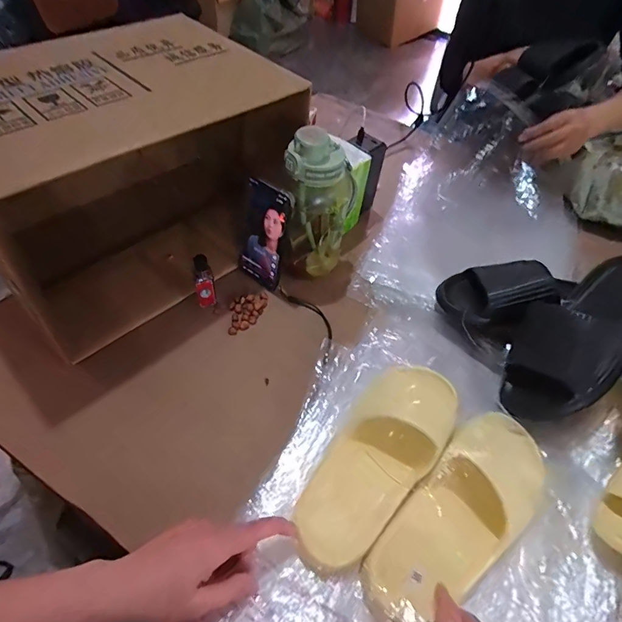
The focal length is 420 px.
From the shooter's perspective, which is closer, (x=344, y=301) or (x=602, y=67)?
(x=344, y=301)

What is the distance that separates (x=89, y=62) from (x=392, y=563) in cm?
64.5

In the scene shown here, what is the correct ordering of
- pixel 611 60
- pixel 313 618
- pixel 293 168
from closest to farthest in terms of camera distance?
pixel 313 618 → pixel 293 168 → pixel 611 60

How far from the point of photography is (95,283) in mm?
587

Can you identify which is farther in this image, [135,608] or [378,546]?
[378,546]

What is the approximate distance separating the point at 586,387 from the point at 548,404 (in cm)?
4.2

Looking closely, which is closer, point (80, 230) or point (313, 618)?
point (313, 618)

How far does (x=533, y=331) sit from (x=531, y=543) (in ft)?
0.77

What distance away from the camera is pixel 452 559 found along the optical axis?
0.39 m

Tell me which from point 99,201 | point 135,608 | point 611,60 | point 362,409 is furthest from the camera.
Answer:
point 611,60

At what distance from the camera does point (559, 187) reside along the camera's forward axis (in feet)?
2.51

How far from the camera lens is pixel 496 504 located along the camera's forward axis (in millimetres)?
390

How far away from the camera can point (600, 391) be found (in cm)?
45.5

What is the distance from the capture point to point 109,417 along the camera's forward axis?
0.52 meters

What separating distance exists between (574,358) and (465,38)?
90.0 centimetres

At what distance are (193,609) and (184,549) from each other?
4.5cm

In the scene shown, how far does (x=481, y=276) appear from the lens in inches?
23.17

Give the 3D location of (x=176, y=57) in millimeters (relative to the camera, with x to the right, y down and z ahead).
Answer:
(-169, -319, 523)

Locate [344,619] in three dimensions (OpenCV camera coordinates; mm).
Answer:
(31, 280, 377)

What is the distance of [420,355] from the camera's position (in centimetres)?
52.5

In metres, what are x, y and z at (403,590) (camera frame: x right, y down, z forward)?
(0.086, 0.261, 0.388)

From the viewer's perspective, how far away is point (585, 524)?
439mm

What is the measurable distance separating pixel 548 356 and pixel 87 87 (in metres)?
0.61
